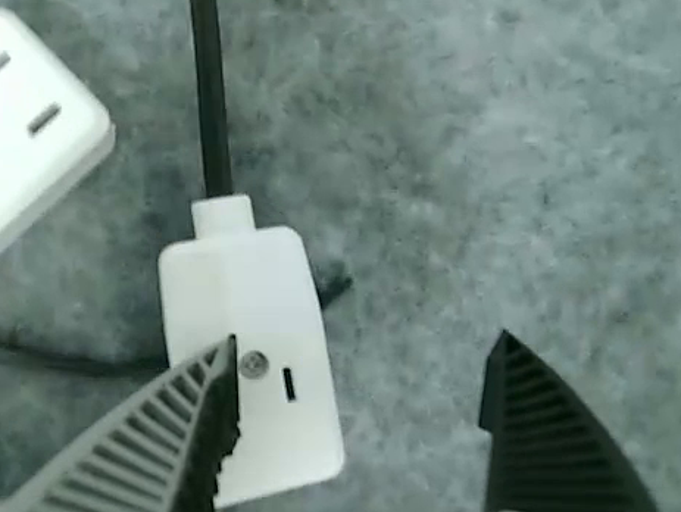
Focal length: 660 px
The direct distance between the gray desk seen at (539, 106) and the spot at pixel (31, 119) works out to 11.2 centimetres.
The real-world distance between the spot at pixel (134, 322) and the spot at pixel (13, 365) is approximately 2.4 centimetres.
Looking through the camera, the gray desk seen at (539, 106) is about 16.0 centimetres away.
The estimated depth of the spot at pixel (134, 322) from the camera is 13.6 centimetres.
The distance between the lens and the spot at pixel (31, 119) is 10.9 centimetres.
Of the spot at pixel (412, 49) and the spot at pixel (6, 44), the one with the larger depth is the spot at pixel (412, 49).
Of the two, the spot at pixel (631, 255) and the spot at pixel (59, 261), the one nearest the camera is the spot at pixel (59, 261).
The distance between the lens and the spot at pixel (13, 365) is 12.9 centimetres.
